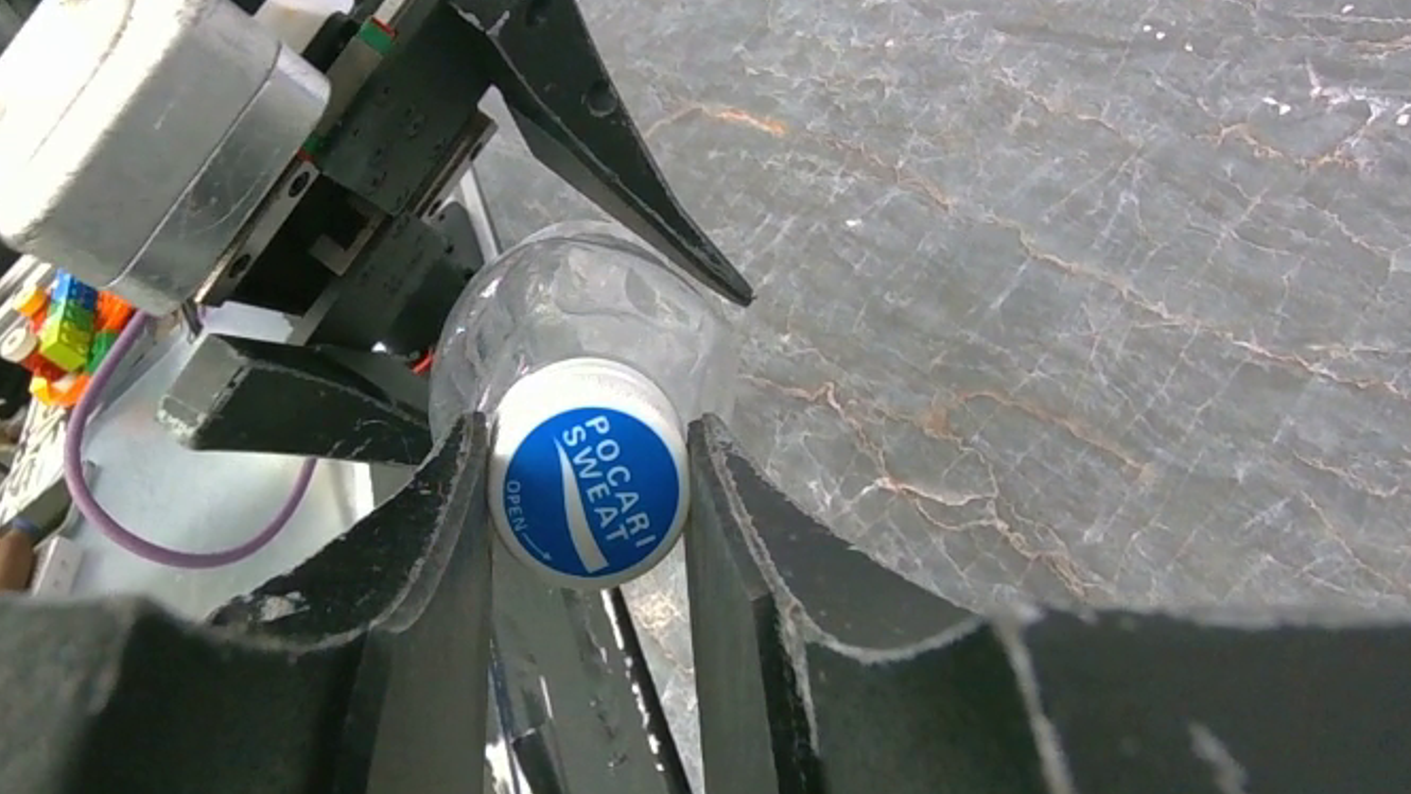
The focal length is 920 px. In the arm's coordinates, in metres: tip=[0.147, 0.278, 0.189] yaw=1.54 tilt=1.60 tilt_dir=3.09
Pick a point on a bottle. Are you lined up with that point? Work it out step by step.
Bottle: at (607, 404)
Spot straight below the gripper: (968, 725)
Error right in the image ≈ 0.010 m, ignoring height (the point only appears left of the landing spot because of the viewpoint)
Error up in the image ≈ -0.006 m, ignoring height (the point only appears above the landing spot because of the viewpoint)
Image right, in the arm's axes = (cos(yaw), sin(yaw)) = (cos(1.54), sin(1.54)) = (0.031, 1.000)
Image up, in the arm's axes = (-sin(yaw), cos(yaw)) = (-1.000, 0.031)
Move = error right · image right + error up · image up = 0.010 · (0.031, 1.000) + (-0.006) · (-1.000, 0.031) = (0.006, 0.010) m
Target = tip + move = (0.147, 0.278) + (0.006, 0.010) = (0.153, 0.288) m
Length of the move = √(0.006² + 0.010²) = 0.012 m
Lined up (within 0.02 m)? 0.012 < 0.02, so yes
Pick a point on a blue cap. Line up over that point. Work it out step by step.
Blue cap: at (588, 489)
Spot straight below the gripper: (968, 725)
Error right in the image ≈ 0.017 m, ignoring height (the point only appears left of the landing spot because of the viewpoint)
Error up in the image ≈ -0.028 m, ignoring height (the point only appears above the landing spot because of the viewpoint)
Image right, in the arm's axes = (cos(yaw), sin(yaw)) = (cos(1.54), sin(1.54)) = (0.031, 1.000)
Image up, in the arm's axes = (-sin(yaw), cos(yaw)) = (-1.000, 0.031)
Move = error right · image right + error up · image up = 0.017 · (0.031, 1.000) + (-0.028) · (-1.000, 0.031) = (0.029, 0.016) m
Target = tip + move = (0.147, 0.278) + (0.029, 0.016) = (0.176, 0.294) m
Length of the move = √(0.029² + 0.016²) = 0.033 m
Lined up to begin with (within 0.02 m)? 0.033 ≥ 0.02, so no
